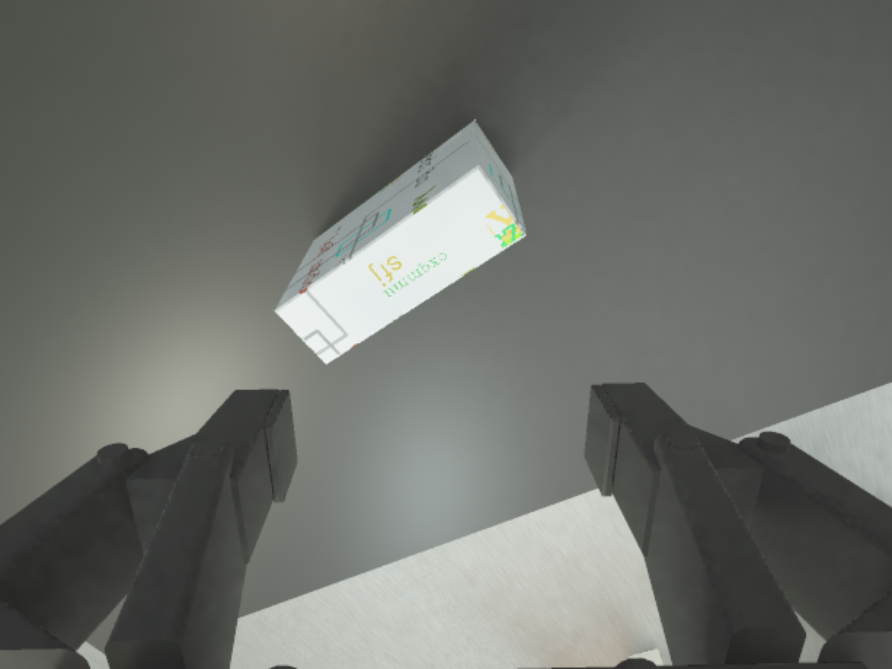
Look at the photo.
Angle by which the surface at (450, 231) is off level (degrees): 0
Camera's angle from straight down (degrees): 30
